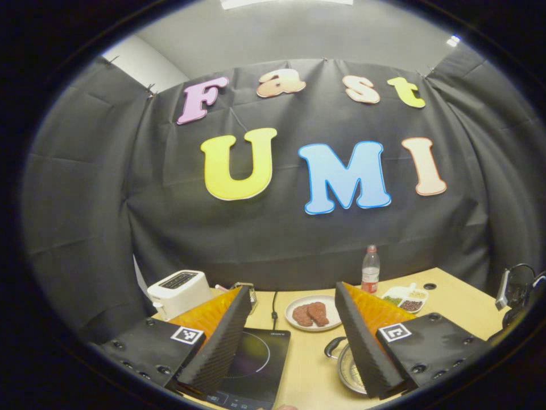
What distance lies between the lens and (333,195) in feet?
2.27

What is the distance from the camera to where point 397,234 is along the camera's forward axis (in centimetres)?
62.1

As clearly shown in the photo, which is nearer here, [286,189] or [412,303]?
[412,303]

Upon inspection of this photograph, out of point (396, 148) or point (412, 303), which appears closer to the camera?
point (412, 303)

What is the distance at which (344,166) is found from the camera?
685mm

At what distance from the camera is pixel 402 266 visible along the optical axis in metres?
0.60

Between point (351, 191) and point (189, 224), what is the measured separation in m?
0.72

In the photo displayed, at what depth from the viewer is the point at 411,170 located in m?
0.62

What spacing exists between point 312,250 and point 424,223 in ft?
1.74

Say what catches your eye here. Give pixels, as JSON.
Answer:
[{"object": "cooktop", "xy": [254, 359]}, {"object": "pot", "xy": [348, 370]}]

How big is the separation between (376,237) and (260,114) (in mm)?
799

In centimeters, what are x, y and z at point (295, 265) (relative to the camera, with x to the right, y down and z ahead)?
(9.0, 28.4, 70.7)

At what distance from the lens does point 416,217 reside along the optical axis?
60.3 cm

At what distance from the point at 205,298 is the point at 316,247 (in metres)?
0.49

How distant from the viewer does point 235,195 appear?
0.74m

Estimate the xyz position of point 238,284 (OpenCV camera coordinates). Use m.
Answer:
(-0.145, 0.356, 0.650)

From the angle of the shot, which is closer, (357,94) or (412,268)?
(412,268)

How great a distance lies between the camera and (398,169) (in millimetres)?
635
